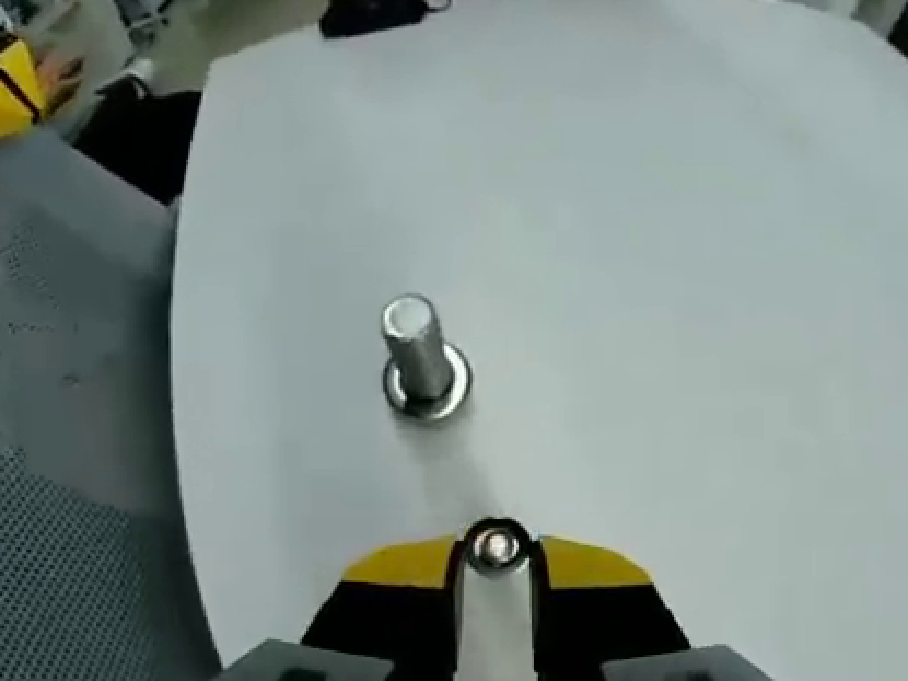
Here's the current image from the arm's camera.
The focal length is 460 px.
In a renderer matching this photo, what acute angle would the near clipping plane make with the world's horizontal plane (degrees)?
Approximately 28°.
